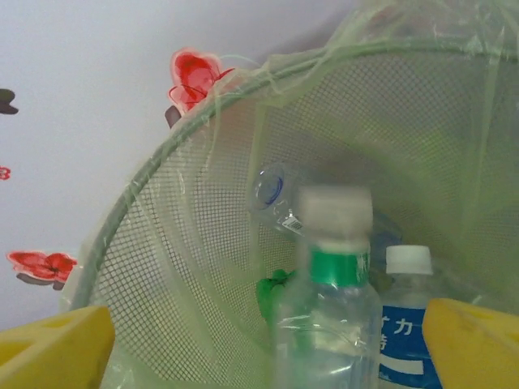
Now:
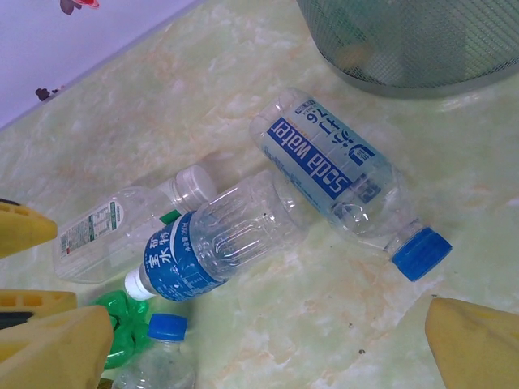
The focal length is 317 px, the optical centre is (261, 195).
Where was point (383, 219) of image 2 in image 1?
out of view
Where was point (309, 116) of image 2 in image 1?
out of view
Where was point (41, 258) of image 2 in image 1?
out of view
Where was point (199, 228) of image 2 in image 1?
out of view
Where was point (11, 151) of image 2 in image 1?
out of view
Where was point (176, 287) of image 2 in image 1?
out of view
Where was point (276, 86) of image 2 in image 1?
out of view
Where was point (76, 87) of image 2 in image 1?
hidden
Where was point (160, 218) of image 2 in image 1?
out of view
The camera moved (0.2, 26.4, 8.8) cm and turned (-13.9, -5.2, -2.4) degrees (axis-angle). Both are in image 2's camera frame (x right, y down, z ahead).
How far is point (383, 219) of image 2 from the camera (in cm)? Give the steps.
Match in image 1: out of view, so can't triangulate
Depth by eye ≈ 18.9 cm
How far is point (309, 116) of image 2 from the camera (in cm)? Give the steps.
Match in image 1: out of view, so can't triangulate
Depth by eye ≈ 22.3 cm
